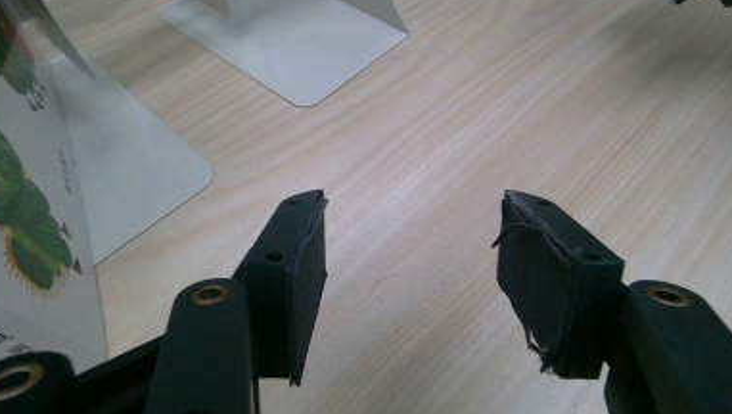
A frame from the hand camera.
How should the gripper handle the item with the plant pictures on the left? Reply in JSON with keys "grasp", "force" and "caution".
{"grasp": "pinch across its thin edge", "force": "light to moderate", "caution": "avoid creasing the printed surface or knocking the white bent plate beside it"}
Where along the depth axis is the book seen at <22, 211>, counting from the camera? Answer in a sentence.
Its depth is about 130mm.
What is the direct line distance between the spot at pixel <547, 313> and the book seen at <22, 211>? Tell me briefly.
Somewhere around 151mm.
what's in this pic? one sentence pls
An open black two-jaw gripper over a light wood-grain surface, with white bent plates at the upper left and a white printed item showing green plants at the left edge.
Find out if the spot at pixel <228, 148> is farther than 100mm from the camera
yep
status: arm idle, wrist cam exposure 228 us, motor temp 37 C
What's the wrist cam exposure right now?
The wrist cam exposure is 228 us.
